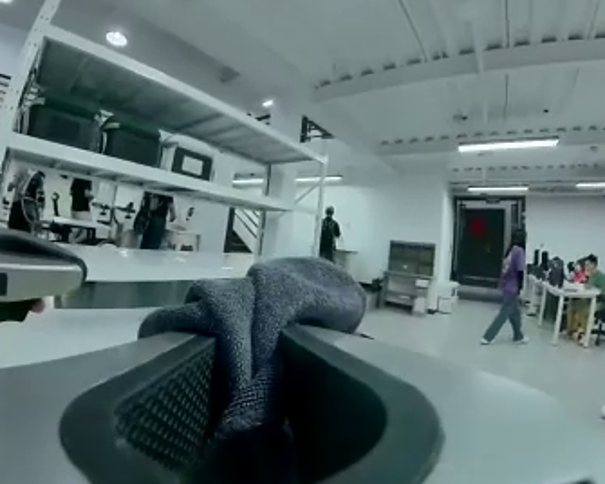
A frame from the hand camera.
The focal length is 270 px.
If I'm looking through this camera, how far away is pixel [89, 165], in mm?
760 mm
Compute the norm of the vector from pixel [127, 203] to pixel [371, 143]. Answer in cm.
568.6 cm
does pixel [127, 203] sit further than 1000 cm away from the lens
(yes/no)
no
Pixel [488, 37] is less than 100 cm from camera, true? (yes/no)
no
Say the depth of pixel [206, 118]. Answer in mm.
1372 mm
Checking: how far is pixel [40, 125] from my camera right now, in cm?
65.8 cm
